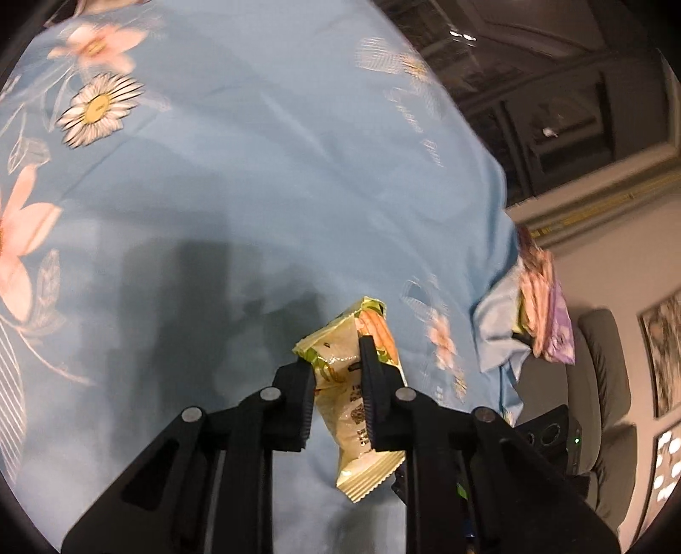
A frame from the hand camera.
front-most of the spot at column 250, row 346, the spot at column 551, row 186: the spot at column 250, row 346
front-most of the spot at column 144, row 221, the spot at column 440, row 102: the spot at column 144, row 221
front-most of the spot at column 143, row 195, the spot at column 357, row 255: the spot at column 143, row 195
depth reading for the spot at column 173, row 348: 12.1 centimeters
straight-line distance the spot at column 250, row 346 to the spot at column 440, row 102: 48.3 centimeters
